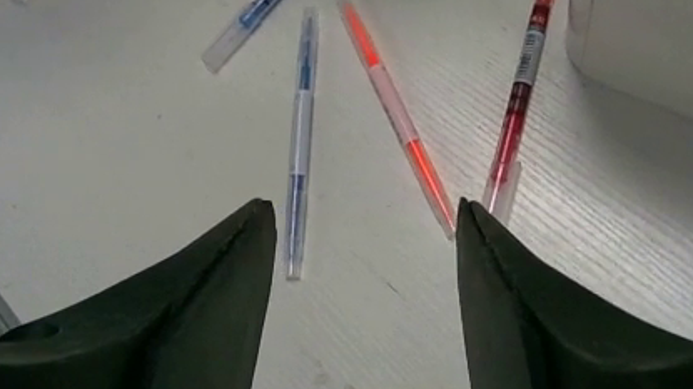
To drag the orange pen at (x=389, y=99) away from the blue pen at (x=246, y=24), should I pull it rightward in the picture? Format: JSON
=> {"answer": "yes"}
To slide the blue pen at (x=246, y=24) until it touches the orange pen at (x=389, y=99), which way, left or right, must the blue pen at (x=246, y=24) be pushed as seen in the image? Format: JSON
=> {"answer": "right"}
